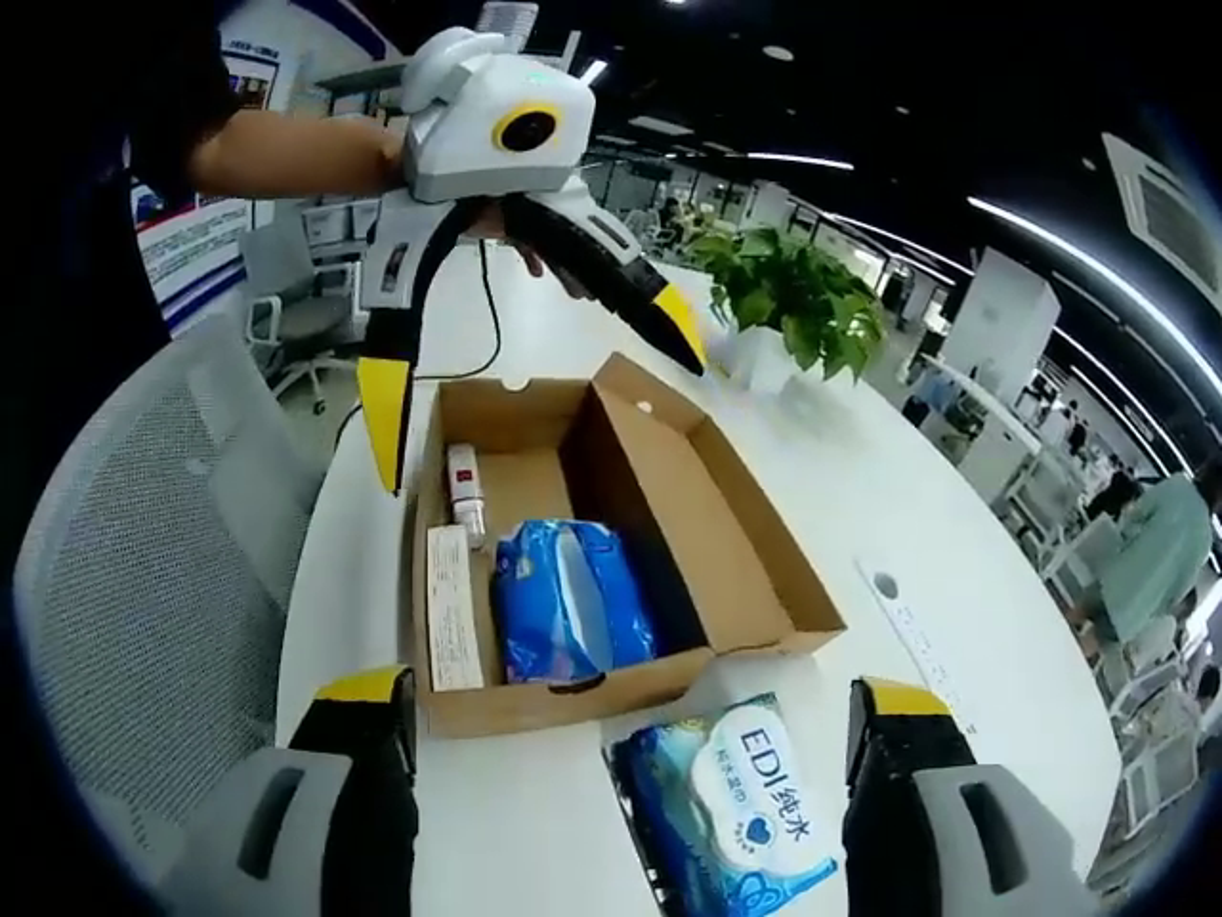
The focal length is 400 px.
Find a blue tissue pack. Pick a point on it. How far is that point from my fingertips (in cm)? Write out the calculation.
Where the fingertips would meet: at (664, 657), depth ~ 12.8 cm
Blue tissue pack: at (569, 610), depth ~ 23.4 cm
Forward = object depth - fingertip depth = 23.4 - 12.8 = 10.6 cm
Right of the fingertips ~ -4.8 cm
Down from the fingertips ~ 1.5 cm
Straight-line distance = sqrt(forward**2 + right**2 + down**2) = sqrt(10.6**2 + (-4.8)**2 + 1.5**2) = 11.7 cm
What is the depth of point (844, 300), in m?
0.517
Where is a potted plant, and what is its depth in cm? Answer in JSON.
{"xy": [783, 287], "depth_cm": 54.6}
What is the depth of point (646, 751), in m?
0.195
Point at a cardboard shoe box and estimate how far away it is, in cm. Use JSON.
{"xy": [617, 449], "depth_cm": 32.6}
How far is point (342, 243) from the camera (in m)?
1.466
